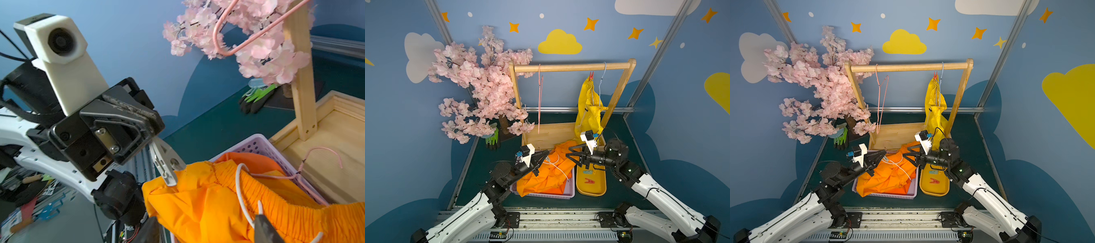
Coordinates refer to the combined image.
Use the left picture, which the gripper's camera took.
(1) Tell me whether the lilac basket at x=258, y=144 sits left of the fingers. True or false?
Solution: False.
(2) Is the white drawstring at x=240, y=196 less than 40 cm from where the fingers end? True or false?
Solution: True.
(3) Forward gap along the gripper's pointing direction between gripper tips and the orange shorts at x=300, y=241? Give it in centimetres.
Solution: 8.6
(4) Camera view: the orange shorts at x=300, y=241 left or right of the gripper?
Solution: right
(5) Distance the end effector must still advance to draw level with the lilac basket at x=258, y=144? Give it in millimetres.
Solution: 328
